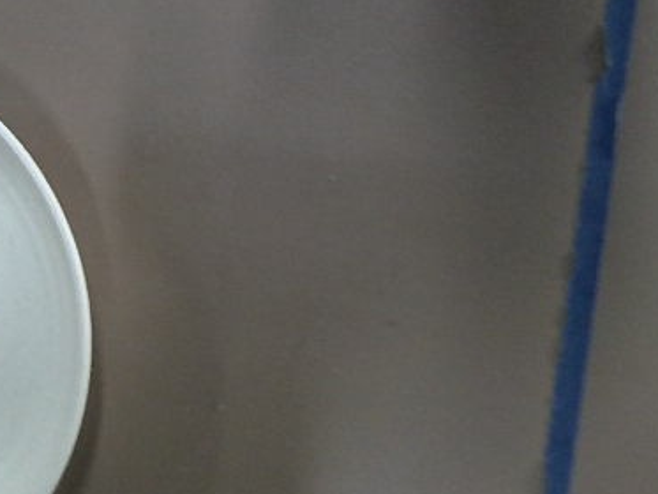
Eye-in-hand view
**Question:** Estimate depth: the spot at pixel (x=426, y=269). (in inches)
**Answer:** It's roughly 11.4in from the lens.

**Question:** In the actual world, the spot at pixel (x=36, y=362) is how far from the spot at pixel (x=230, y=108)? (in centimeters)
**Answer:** Around 11.4cm, point to point.

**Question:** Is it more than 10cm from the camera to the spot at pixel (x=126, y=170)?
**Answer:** Yes

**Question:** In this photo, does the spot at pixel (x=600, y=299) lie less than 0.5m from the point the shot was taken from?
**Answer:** Yes

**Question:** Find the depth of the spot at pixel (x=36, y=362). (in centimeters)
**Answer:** That's 28.4cm.

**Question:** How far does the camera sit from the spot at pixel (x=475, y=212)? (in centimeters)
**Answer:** The depth is 28.7cm.

